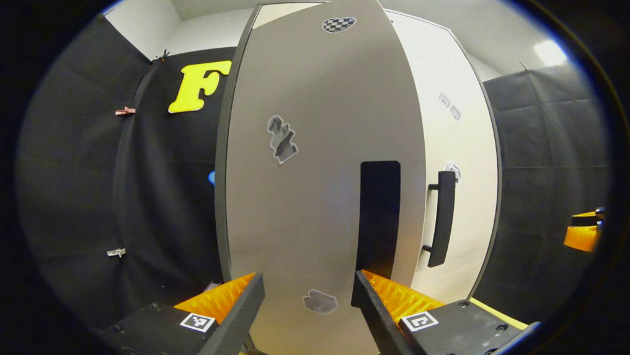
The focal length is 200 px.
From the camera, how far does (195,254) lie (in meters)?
0.714

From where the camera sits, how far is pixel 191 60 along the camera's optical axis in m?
0.743

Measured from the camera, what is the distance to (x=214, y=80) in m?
0.772

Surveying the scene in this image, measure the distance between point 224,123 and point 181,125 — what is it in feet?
2.161

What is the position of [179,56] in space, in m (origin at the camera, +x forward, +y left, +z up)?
(0.720, 0.760, 0.791)

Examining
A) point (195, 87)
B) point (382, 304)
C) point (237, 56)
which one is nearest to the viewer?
point (382, 304)

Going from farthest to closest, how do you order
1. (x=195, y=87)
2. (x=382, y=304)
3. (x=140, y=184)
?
1. (x=195, y=87)
2. (x=140, y=184)
3. (x=382, y=304)

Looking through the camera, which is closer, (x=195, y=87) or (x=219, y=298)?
(x=219, y=298)

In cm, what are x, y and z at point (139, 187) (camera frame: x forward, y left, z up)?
(64.1, 79.8, -4.5)

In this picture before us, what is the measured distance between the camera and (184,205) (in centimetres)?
72.1

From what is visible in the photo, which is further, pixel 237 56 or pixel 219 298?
pixel 237 56

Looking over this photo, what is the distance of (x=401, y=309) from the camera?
0.077 metres

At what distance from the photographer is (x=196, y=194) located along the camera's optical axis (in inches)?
29.16

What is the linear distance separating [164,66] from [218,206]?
1106mm

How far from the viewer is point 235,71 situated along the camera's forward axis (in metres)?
0.291

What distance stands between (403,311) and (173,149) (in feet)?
3.140

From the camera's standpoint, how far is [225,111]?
0.290 meters

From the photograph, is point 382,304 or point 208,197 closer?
point 382,304

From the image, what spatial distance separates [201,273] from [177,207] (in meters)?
0.367

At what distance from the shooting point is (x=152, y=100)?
26.37 inches

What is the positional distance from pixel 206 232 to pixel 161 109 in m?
0.703

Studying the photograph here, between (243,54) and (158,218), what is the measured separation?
83.1 centimetres

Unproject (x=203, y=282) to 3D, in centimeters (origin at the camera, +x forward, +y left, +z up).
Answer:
(70.9, 53.2, -56.7)
